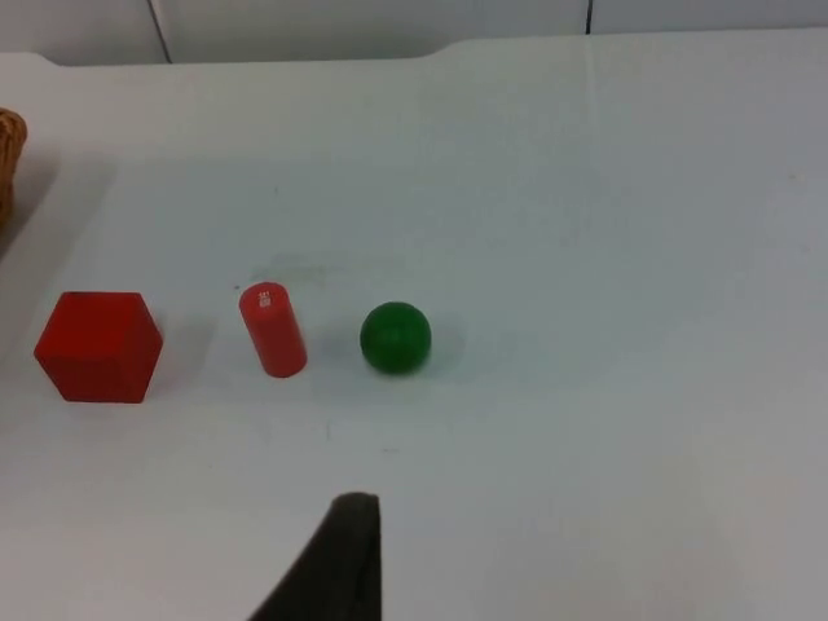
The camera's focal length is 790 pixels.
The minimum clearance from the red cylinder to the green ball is 3.6 cm.
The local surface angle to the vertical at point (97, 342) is 87 degrees.
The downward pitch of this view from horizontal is 48 degrees.
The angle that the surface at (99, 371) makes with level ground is 89 degrees.
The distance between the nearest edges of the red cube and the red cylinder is 6.5 cm.
